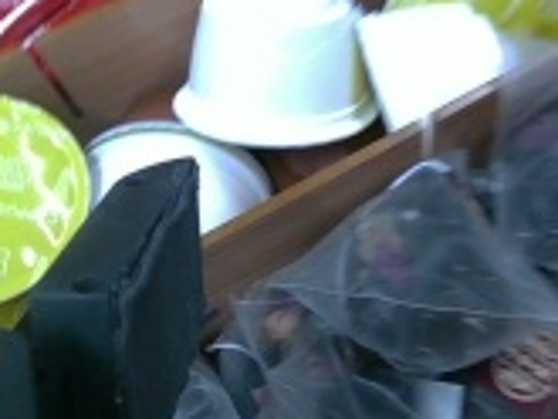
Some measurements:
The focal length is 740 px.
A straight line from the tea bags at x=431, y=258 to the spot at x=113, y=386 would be 9 cm long.
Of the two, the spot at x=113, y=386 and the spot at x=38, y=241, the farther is the spot at x=38, y=241.
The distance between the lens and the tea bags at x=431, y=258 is 15 cm.
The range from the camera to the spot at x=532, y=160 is 15 cm.
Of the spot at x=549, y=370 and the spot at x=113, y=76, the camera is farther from the spot at x=113, y=76.
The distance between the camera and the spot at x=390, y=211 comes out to 16 cm.
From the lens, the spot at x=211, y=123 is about 18 cm away.
